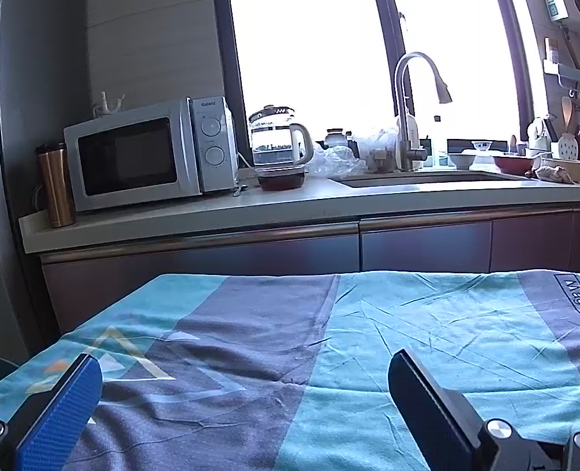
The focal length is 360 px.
| foreground pick, pixel column 335, row 298 vs pixel column 369, row 191 | Pixel column 335, row 298 |
| pixel column 434, row 138 vs pixel column 216, row 427 farther | Pixel column 434, row 138 |
| pixel column 258, row 311 observed depth | 16.5 inches |
| pixel column 452, row 167 depth (from camera) | 50.2 inches |
